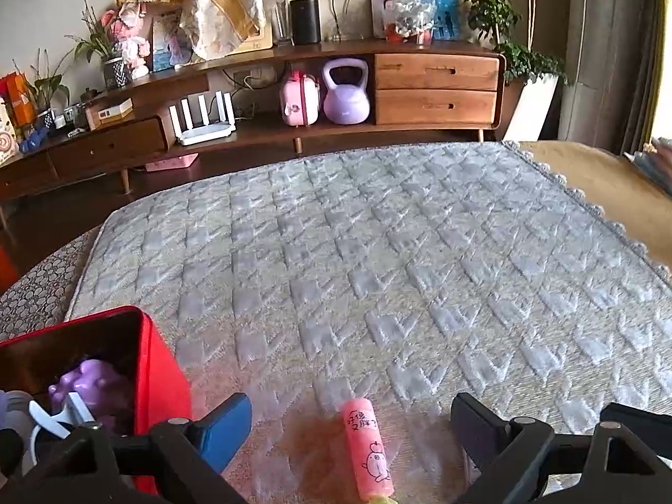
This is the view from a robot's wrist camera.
Identify whichever of the long wooden sideboard located at (268,130) and the broad tabletop located at (408,269) lies farther from the camera.
The long wooden sideboard.
How far is the pink tube located at (366,454) from me, looking through this camera?
178 mm.
What's the minimum gripper opening that fits around the pink tube located at (366,454)?
17 mm.
what is distance between the purple toy located at (91,383) and the long wooden sideboard located at (268,130)
1531 mm.
